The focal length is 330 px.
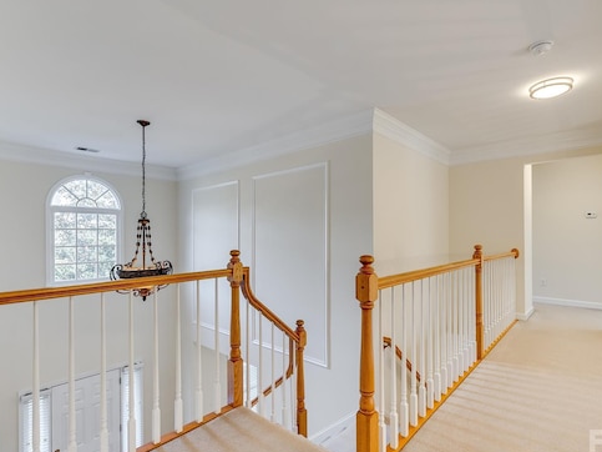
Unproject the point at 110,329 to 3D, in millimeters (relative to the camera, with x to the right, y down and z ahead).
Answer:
(-2937, 1606, 5324)

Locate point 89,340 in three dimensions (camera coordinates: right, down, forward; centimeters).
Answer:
(-314, 171, 513)

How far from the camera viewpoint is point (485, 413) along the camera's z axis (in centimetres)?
212

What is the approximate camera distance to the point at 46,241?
4.94 m

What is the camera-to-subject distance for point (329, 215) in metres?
3.77

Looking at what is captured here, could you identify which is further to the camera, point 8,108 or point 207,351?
point 207,351

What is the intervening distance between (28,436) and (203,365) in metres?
2.33

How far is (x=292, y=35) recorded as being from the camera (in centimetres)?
213

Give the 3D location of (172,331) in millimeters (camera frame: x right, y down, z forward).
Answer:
(-2275, 1897, 6078)

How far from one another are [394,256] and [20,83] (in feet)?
12.2

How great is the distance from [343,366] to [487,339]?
4.97 ft

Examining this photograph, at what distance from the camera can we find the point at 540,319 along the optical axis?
4352mm

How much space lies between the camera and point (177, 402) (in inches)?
79.4

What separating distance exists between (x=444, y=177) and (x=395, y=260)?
1.83 m

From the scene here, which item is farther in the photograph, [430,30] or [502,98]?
[502,98]

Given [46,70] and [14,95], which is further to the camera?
[14,95]

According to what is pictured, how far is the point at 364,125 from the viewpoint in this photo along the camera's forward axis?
136 inches

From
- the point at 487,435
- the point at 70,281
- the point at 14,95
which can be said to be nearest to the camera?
the point at 487,435

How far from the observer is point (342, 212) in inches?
143

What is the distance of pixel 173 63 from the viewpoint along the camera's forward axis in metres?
2.53

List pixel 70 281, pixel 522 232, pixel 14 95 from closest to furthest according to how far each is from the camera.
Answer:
pixel 14 95 → pixel 522 232 → pixel 70 281

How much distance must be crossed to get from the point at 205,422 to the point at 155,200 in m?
4.75

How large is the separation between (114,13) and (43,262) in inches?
167
